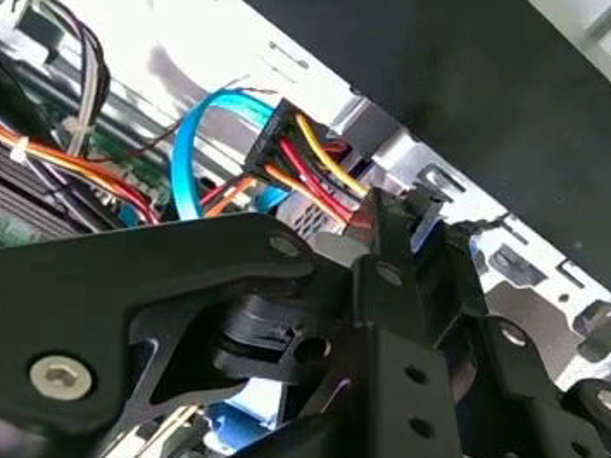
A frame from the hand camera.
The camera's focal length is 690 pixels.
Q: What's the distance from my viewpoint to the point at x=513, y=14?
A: 13.5 cm.
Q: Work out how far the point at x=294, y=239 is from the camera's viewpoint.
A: 11.9 cm.
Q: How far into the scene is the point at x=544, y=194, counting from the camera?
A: 15.6 cm.
